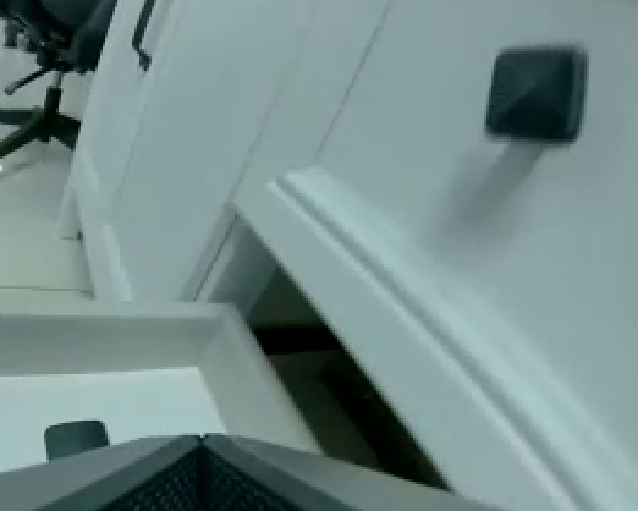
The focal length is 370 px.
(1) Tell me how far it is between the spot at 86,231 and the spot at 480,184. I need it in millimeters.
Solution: 580 millimeters
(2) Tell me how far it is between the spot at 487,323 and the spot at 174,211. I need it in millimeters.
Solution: 255 millimeters
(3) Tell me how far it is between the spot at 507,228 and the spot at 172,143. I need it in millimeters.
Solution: 288 millimeters
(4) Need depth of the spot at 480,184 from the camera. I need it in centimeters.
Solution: 12.7 centimeters
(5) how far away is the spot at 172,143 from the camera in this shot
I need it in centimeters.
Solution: 31.2 centimeters
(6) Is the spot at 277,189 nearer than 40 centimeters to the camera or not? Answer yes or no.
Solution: yes
